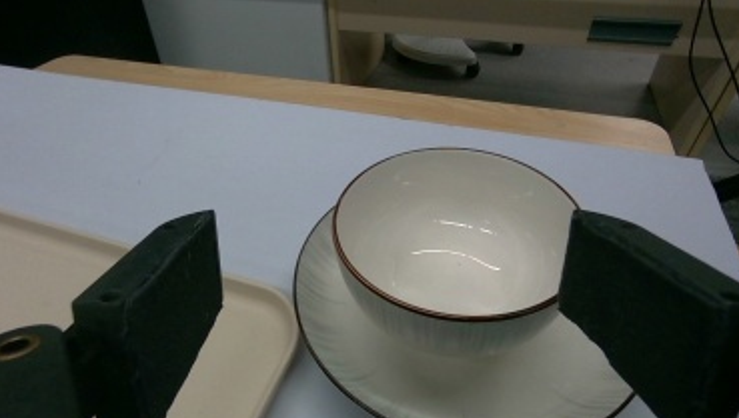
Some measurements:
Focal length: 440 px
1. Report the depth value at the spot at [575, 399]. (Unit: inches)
7.6 inches
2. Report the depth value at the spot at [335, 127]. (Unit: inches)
15.9 inches
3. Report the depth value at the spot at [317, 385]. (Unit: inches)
8.5 inches
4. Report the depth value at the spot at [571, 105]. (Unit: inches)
61.7 inches
